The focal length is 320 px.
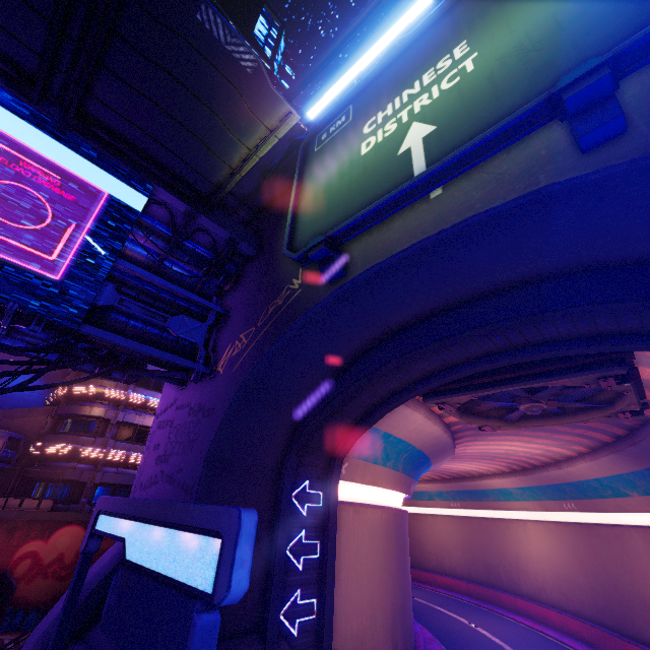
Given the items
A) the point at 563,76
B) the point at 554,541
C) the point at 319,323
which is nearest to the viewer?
the point at 563,76

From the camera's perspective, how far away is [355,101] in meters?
9.54

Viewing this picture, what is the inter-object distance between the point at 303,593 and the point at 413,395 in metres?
6.67

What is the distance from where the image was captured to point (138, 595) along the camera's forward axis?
4336mm

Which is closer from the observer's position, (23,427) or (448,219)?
(448,219)

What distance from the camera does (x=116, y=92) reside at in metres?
7.79

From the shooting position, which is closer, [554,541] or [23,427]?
[23,427]

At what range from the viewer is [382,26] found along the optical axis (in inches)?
323

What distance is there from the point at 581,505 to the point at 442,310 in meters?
27.5

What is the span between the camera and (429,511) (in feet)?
145

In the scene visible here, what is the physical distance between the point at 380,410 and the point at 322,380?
251cm

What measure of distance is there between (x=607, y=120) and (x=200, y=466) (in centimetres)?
1051

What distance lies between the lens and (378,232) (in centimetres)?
738

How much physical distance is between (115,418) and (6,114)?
25839 millimetres

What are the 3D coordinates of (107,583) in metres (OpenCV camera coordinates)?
(-6.01, 7.13, 8.96)

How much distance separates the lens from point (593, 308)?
621cm

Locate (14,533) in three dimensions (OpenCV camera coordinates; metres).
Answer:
(-20.18, 13.58, 21.14)

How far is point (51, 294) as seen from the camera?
757 cm

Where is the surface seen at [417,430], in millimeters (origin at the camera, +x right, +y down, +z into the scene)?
(4063, 4596, 14211)

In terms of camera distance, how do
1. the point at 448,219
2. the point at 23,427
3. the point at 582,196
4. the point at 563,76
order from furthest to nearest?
the point at 23,427 > the point at 448,219 > the point at 582,196 > the point at 563,76

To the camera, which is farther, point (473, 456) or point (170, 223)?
point (473, 456)

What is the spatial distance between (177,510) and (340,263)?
5581mm

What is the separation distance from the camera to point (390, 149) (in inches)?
284
